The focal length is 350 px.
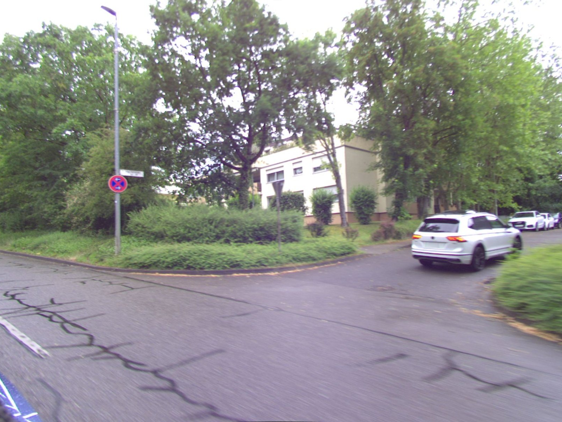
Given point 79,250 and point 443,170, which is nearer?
point 79,250

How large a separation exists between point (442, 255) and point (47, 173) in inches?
928

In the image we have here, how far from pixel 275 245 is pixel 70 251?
891cm

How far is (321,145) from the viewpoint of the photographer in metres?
31.7

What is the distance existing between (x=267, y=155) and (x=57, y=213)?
69.2 feet

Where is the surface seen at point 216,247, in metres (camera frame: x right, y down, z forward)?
(-2.22, 1.20, 12.07)

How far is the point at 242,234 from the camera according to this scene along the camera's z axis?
12.9 metres

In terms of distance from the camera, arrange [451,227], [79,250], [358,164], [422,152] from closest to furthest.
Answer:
[451,227], [79,250], [422,152], [358,164]

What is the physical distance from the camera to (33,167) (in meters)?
24.6

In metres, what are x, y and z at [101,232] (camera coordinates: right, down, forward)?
(-9.41, 1.09, 18.34)

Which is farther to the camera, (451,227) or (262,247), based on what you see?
(262,247)

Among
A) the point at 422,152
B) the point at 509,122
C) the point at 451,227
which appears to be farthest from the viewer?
the point at 509,122

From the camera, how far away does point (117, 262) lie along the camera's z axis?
11468 millimetres

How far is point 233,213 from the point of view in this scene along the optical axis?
13.2m

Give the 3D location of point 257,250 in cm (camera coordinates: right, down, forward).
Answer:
(-79, 132, 1199)

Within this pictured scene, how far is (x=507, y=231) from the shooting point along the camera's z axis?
1139 centimetres

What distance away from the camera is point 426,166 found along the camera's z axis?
21.5 metres

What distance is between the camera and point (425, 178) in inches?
967

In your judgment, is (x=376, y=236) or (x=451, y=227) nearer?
(x=451, y=227)

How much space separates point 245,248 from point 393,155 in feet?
40.8

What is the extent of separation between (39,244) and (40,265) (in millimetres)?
5582

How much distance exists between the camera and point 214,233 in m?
12.8

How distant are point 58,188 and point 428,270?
22.8 meters
